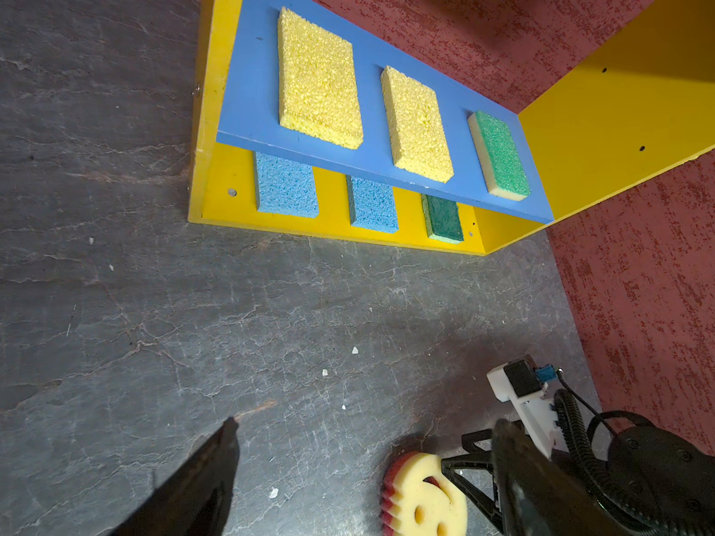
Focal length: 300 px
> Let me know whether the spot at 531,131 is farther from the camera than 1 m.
no
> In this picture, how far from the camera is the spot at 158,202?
approximately 0.326 m
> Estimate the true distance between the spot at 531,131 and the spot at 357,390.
approximately 0.491 m
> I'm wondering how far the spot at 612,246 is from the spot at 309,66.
approximately 0.779 m
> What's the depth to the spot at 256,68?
approximately 0.262 m
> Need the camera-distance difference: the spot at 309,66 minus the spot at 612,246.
approximately -0.419 m
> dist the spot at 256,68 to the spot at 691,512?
approximately 0.433 m
